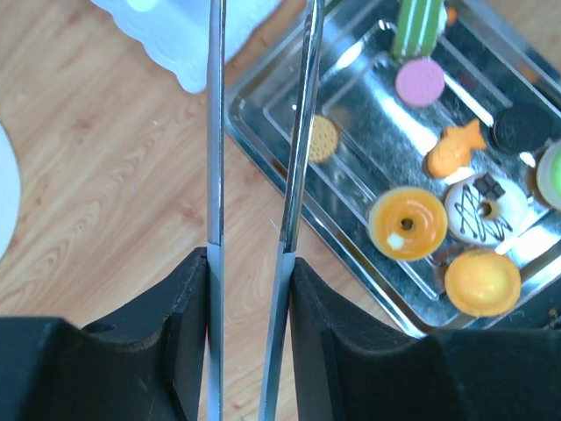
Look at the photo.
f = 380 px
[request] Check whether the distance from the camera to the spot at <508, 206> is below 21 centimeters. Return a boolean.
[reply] False
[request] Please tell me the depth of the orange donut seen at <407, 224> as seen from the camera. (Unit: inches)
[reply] 15 inches.
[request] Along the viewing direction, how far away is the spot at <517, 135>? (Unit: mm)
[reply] 359 millimeters.
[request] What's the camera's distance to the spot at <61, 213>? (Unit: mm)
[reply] 453 millimeters.
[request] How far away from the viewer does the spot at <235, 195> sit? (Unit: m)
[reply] 0.42 meters.
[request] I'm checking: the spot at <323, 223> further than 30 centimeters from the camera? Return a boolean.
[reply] True
